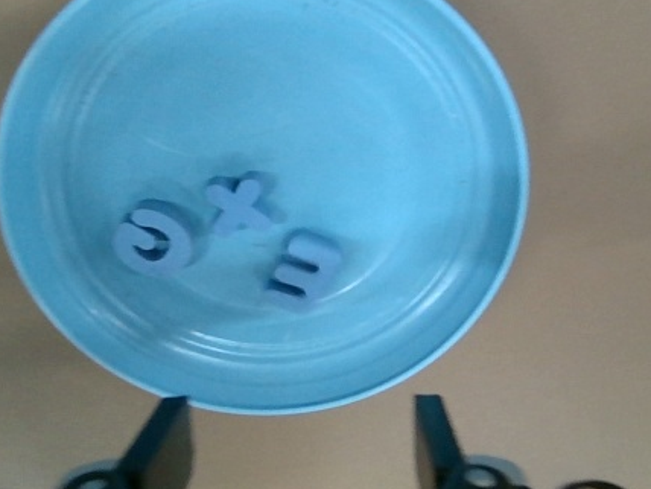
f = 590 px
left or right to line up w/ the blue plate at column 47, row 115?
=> Left.
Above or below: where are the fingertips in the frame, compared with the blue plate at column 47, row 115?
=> Below.
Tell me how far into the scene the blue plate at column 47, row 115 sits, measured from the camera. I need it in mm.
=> 207mm.
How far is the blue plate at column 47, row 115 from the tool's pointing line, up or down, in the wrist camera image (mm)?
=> Up by 87mm.
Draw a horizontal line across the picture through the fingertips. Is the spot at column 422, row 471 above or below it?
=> Below.
